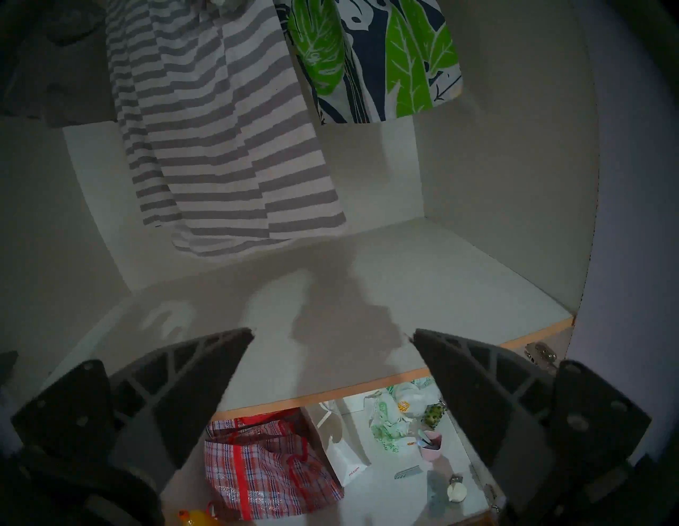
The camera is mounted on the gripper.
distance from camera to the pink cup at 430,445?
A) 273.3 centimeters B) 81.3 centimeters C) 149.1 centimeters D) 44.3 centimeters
B) 81.3 centimeters
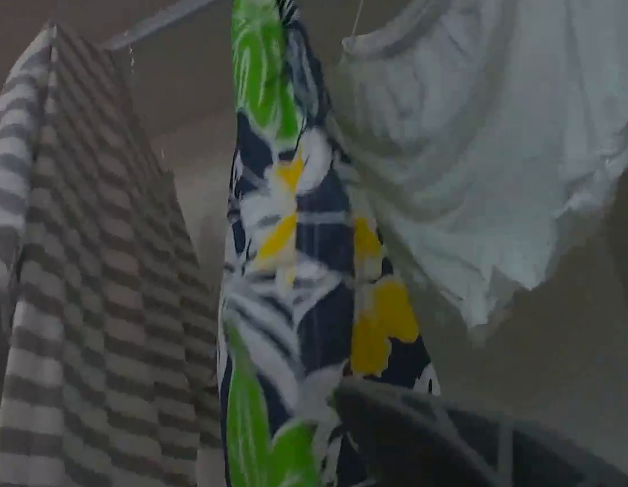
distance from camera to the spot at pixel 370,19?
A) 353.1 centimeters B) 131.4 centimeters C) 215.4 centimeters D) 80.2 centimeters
D) 80.2 centimeters
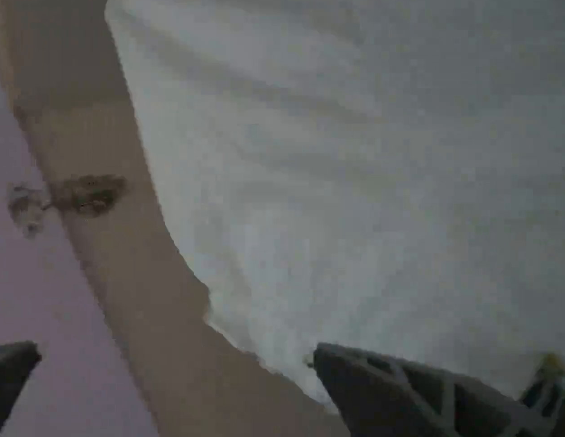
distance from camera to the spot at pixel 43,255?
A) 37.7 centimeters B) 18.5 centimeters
A) 37.7 centimeters
